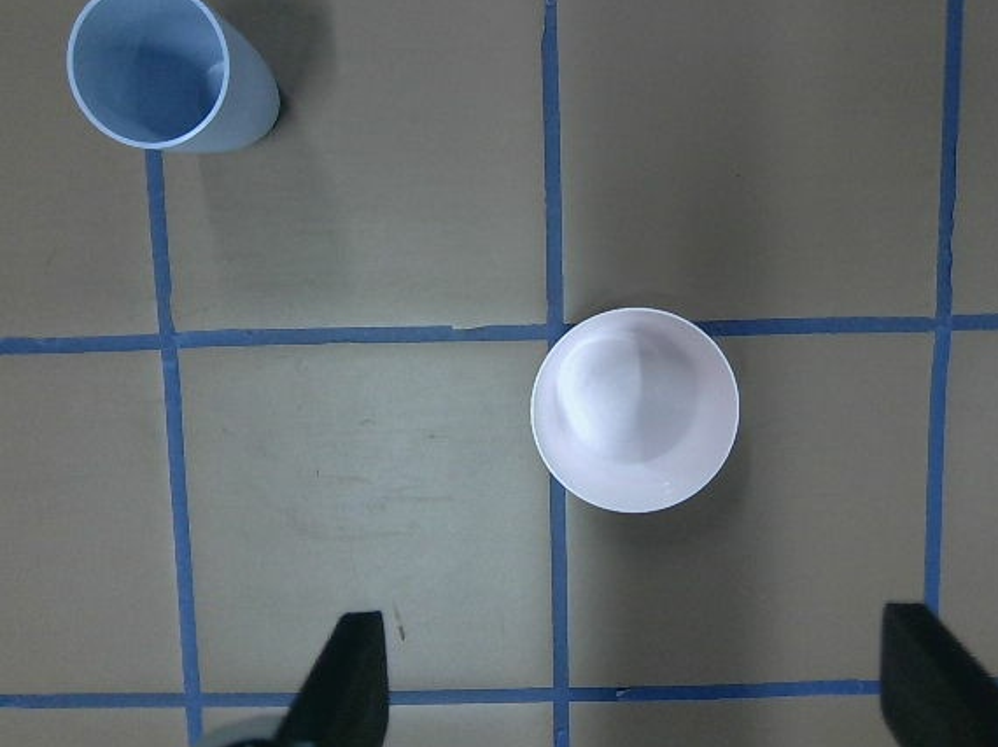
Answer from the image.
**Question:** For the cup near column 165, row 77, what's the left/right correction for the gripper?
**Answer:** left: 9.5 inches

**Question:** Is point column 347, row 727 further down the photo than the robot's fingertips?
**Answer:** yes

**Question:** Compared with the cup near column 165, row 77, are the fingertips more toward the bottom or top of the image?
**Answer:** bottom

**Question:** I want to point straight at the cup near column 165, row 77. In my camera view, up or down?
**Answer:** up

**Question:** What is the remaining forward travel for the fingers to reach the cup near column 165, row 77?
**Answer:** 12.6 inches

